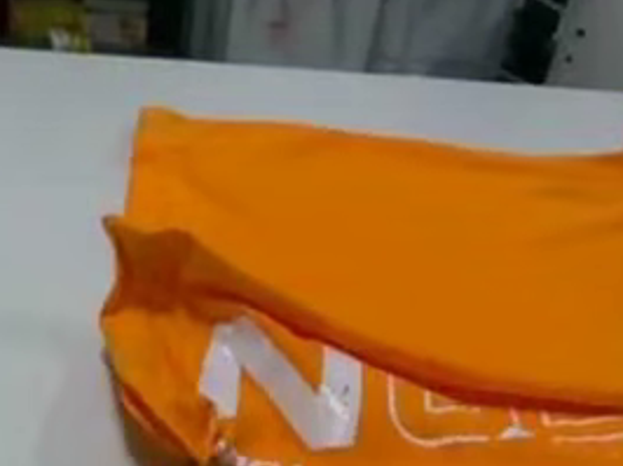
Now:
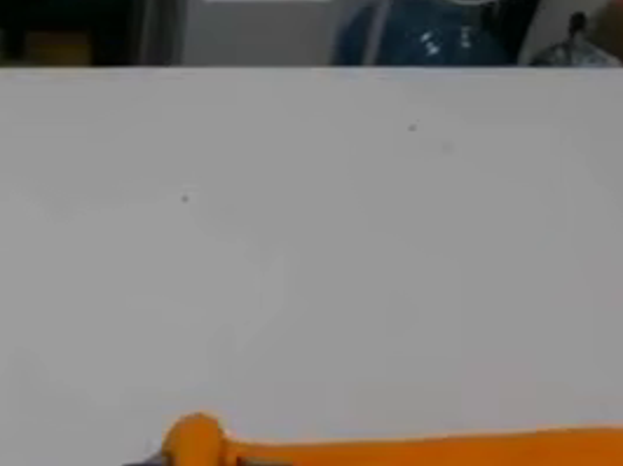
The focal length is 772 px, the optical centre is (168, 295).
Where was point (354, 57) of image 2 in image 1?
hidden
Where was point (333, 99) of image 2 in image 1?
[296, 84]
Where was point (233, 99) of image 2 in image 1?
[223, 78]
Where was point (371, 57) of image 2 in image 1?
hidden
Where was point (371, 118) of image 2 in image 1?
[320, 94]
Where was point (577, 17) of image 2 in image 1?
hidden
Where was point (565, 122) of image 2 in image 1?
[464, 107]
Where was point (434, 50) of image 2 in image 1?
hidden
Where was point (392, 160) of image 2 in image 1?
[329, 114]
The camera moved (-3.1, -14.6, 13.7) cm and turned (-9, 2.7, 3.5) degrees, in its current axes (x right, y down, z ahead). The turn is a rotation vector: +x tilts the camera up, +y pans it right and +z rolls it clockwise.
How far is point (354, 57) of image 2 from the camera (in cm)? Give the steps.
Same point in image 1: hidden, so can't triangulate
Depth: about 158.1 cm
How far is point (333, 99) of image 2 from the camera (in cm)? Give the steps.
Same point in image 1: (296, 84)
Lens distortion: small
With the camera's turn undone = (296, 84) rotated by (9, -2.7, -3.5) degrees = (248, -58)
Disparity in y = -58 - 99 = -157 px
Pixels from centre = -58 - 295 = -353 px
Depth = (focal length * move down - pixels from centre * move ahead) / disparity = (772 * (-14.6) - (-353) * 13.7) / (-157) = (-11271.2 - (-4836.1)) / (-157) = -6435.1 / (-157) = 41.0 cm
